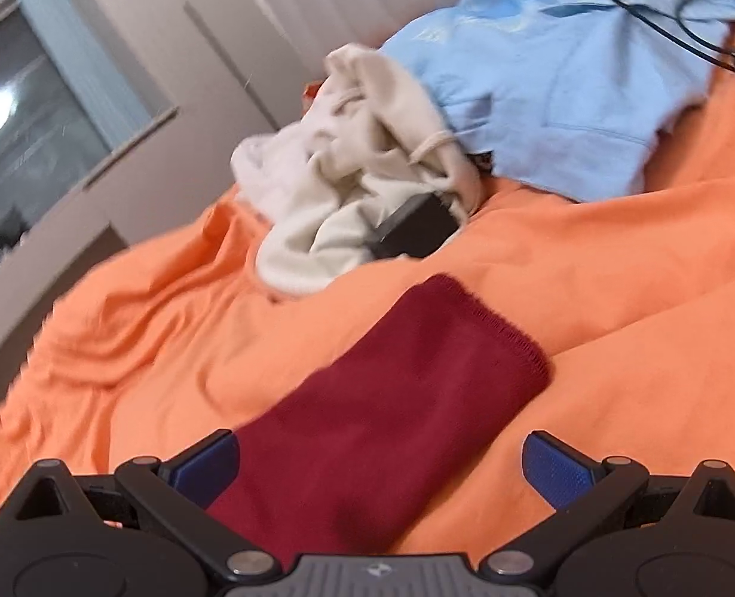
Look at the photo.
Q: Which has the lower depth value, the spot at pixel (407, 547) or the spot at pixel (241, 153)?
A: the spot at pixel (407, 547)
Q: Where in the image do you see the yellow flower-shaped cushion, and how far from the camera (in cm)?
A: I can't spot any yellow flower-shaped cushion.
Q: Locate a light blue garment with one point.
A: (568, 86)
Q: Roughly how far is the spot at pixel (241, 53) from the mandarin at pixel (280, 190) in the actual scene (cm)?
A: I can't find the mandarin in this picture.
